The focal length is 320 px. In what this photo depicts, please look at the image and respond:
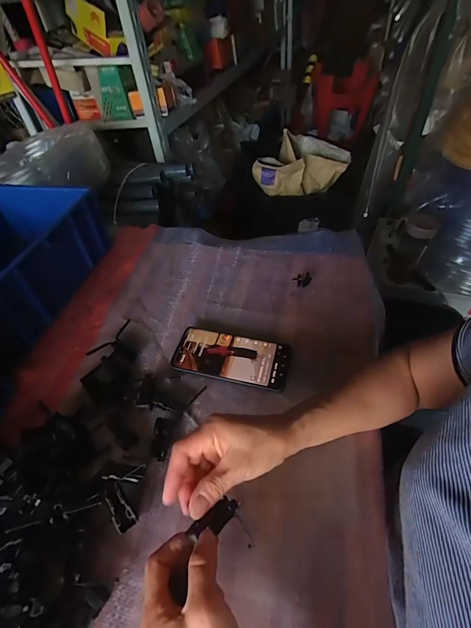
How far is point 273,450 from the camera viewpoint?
0.948 ft

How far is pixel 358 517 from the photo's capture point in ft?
1.088

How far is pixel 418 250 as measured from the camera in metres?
0.865

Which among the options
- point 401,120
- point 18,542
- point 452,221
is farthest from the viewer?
point 401,120

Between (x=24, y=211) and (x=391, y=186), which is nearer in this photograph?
(x=24, y=211)

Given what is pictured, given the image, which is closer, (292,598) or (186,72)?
(292,598)

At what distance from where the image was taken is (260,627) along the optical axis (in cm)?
28.0

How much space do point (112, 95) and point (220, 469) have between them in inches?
41.88

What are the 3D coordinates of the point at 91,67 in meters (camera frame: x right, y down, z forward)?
(-0.391, -0.669, 0.877)

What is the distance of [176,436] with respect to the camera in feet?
1.334

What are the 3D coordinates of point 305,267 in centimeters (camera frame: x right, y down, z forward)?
(12.8, -8.5, 59.0)

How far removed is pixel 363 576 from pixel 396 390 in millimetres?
181

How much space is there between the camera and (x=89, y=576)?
315mm

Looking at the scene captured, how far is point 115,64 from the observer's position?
85.9cm

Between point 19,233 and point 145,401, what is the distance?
1.769 feet

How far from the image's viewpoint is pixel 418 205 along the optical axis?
0.835 m

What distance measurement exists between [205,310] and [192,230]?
0.841ft

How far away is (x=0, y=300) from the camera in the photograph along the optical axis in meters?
0.455

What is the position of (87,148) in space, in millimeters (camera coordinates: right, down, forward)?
(-383, -429, 839)

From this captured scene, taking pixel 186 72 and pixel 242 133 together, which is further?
pixel 242 133

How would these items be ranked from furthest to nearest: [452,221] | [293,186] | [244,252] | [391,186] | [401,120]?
[391,186], [293,186], [401,120], [452,221], [244,252]

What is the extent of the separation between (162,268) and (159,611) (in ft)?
1.674

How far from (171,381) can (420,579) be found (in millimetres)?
333
